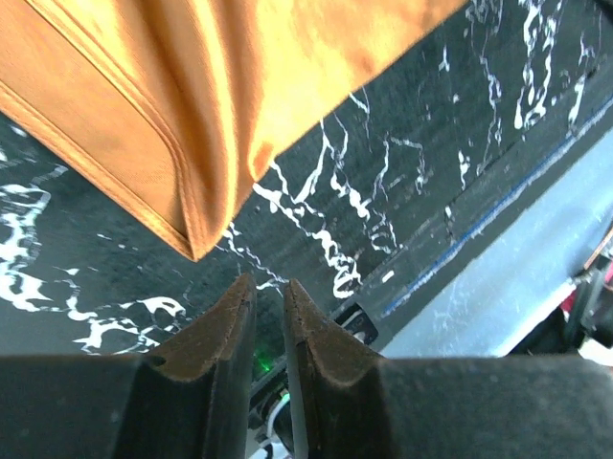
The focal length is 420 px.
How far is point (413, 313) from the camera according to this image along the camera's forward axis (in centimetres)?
44.6

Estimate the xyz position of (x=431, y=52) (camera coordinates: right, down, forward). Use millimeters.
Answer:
(74, -106, 253)

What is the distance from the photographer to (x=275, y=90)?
19.8cm

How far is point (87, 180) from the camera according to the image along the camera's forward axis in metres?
0.17

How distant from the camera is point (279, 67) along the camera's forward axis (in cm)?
19.4

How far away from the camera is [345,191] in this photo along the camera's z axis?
0.901 feet

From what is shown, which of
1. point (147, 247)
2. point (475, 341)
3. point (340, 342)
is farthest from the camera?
point (475, 341)

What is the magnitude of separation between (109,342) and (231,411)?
0.17 metres

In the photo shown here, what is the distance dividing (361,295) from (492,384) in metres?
0.33

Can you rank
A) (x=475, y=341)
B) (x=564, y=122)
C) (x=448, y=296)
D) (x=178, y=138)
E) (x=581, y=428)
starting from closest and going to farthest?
(x=581, y=428), (x=178, y=138), (x=564, y=122), (x=448, y=296), (x=475, y=341)

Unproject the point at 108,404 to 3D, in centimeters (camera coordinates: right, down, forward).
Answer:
(-1.6, 1.4, 3.1)

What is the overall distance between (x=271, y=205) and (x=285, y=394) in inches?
7.36

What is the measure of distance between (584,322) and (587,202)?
519mm

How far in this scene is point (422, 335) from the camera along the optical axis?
500mm

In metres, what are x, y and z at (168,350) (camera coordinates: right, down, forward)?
(-0.027, 0.024, 0.079)

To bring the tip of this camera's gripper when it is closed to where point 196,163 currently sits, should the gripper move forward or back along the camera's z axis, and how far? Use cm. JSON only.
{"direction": "forward", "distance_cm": 3.6}

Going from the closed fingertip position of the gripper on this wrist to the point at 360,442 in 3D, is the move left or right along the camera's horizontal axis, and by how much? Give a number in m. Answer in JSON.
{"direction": "right", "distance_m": 0.020}

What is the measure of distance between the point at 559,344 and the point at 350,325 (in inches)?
37.17

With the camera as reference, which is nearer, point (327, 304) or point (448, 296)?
point (327, 304)

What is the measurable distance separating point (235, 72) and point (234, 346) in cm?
13.2

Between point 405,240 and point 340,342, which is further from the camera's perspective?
point 405,240

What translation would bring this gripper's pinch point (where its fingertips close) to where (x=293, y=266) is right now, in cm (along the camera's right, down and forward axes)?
(0.5, 0.6, 13.5)

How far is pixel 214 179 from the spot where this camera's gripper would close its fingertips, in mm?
63

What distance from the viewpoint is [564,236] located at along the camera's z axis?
24.45 inches

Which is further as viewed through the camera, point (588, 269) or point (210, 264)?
point (588, 269)

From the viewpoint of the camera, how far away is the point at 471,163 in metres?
0.35

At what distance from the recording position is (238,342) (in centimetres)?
9.4
